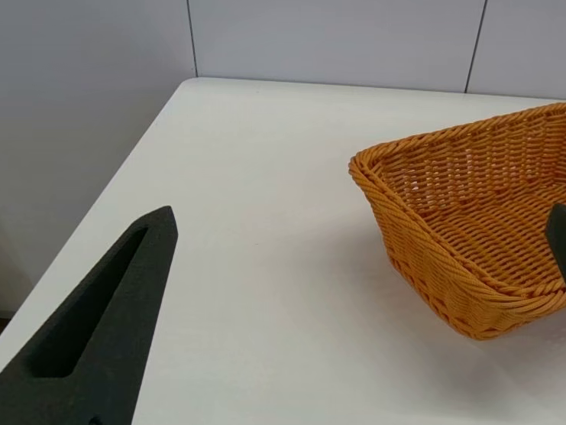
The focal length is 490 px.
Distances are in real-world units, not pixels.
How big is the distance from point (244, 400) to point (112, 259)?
0.805ft

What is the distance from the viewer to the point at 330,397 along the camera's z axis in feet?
1.04

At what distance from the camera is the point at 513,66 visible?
2.247 ft

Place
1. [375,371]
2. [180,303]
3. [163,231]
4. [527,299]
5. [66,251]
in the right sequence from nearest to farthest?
[163,231]
[527,299]
[375,371]
[180,303]
[66,251]

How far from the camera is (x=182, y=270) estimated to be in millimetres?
415

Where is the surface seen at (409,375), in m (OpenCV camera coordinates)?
(0.088, 0.113, 0.329)

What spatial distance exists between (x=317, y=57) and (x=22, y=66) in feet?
1.44

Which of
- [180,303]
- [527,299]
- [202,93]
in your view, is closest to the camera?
[527,299]

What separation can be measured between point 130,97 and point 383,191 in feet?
1.79

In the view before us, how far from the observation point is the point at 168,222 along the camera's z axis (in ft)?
0.38

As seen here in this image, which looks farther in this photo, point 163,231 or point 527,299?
point 527,299

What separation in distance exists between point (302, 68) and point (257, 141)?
0.19 meters

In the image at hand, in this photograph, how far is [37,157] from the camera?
87.6cm

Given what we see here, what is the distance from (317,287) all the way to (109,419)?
1.061ft

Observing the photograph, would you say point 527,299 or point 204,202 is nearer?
point 527,299

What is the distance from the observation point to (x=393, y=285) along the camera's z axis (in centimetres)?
40.0

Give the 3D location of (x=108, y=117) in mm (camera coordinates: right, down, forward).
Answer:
(-272, -148, 813)

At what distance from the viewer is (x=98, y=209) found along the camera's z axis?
484mm

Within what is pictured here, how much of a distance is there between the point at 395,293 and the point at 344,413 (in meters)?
0.12

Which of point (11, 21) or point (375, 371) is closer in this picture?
point (375, 371)

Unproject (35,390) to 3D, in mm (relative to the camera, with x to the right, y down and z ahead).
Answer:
(-35, 26, 73)

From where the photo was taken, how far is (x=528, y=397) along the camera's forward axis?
31.3 centimetres

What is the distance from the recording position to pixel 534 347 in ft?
1.14
